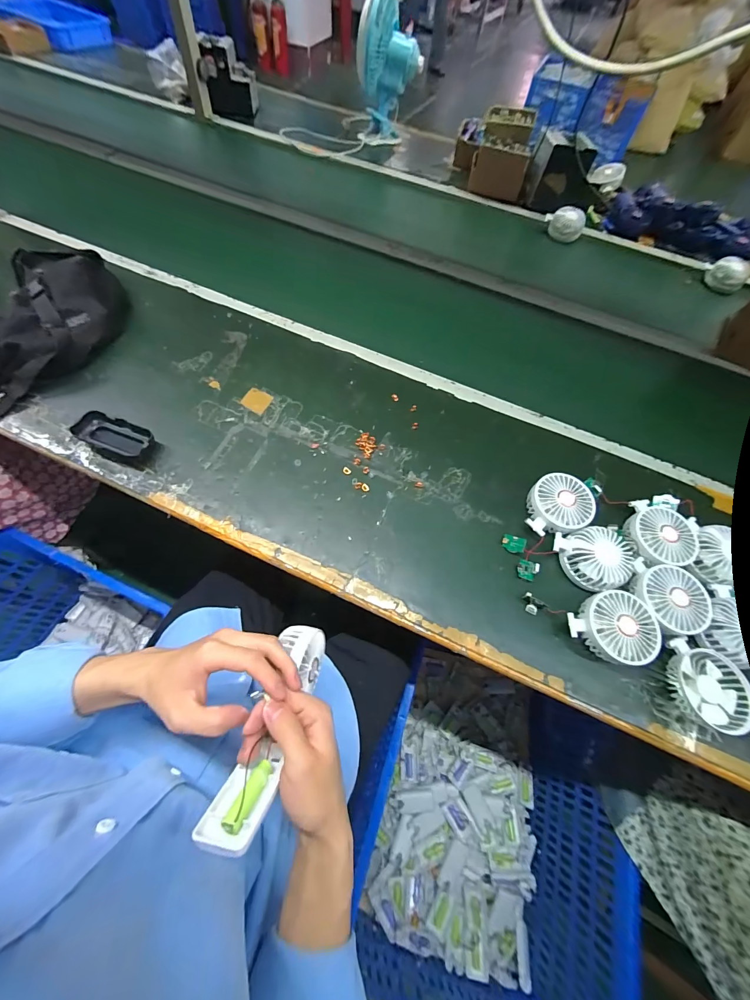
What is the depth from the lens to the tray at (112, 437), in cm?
53.2
